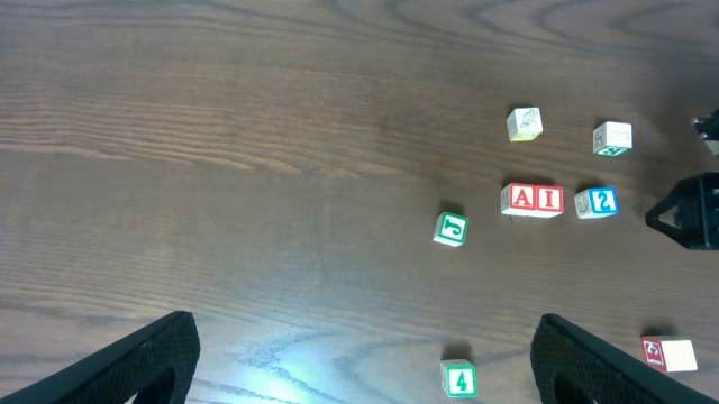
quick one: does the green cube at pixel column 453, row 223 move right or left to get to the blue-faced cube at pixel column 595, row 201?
right

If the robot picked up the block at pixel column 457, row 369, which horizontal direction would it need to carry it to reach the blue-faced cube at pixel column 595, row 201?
right

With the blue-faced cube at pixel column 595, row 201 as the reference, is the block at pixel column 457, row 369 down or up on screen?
down

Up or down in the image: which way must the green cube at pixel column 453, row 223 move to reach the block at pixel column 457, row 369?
down

